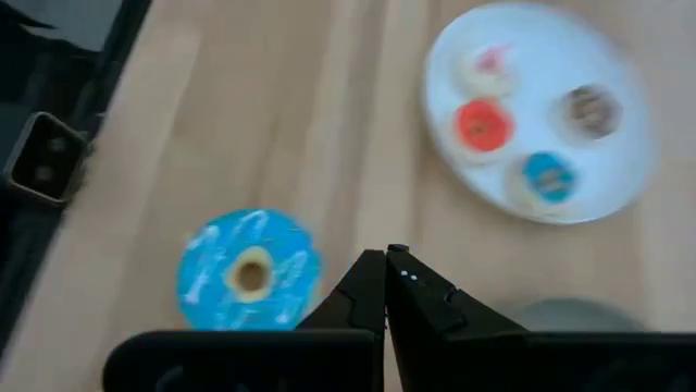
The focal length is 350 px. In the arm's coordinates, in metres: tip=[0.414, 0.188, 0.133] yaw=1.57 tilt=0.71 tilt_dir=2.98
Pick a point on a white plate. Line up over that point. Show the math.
White plate: at (625, 180)
Where the gripper would land: (340, 290)
Error right in the image ≈ 0.231 m
Error up in the image ≈ 0.087 m
Image right, in the arm's axes = (cos(yaw), sin(yaw)) = (cos(1.57), sin(1.57)) = (0.001, 1.000)
Image up, in the arm's axes = (-sin(yaw), cos(yaw)) = (-1.000, 0.001)
Move = error right · image right + error up · image up = 0.231 · (0.001, 1.000) + 0.087 · (-1.000, 0.001) = (-0.087, 0.231) m
Goal = tip + move = (0.414, 0.188) + (-0.087, 0.231) = (0.327, 0.419) m
Length of the move = √((-0.087)² + 0.231²) = 0.247 m
Lined up already (within 0.02 m)? 0.247 ≥ 0.02, so no
